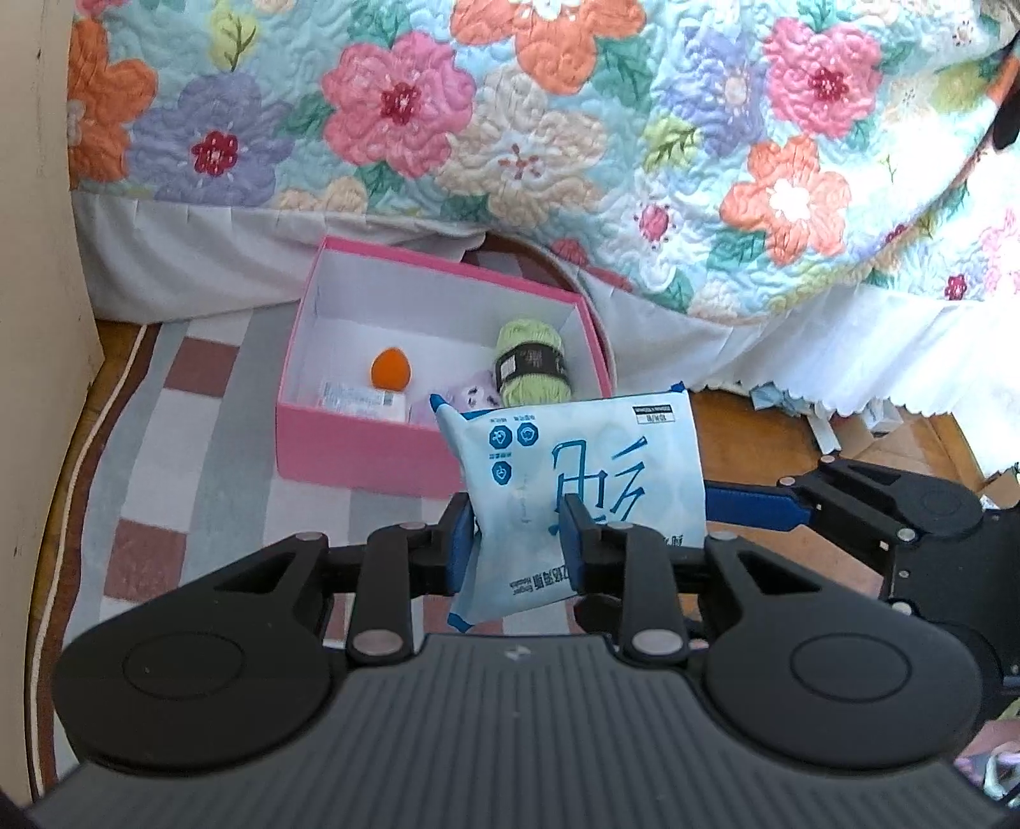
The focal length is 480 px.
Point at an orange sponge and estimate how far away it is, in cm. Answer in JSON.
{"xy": [391, 368], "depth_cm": 44.1}
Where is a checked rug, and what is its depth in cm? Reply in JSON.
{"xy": [192, 447], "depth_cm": 34.2}
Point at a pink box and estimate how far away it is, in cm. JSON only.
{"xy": [357, 453], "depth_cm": 34.5}
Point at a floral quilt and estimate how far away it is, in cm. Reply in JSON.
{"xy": [510, 128], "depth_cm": 37.7}
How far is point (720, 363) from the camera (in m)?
0.57
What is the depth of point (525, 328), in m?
0.50
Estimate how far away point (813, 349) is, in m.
0.64
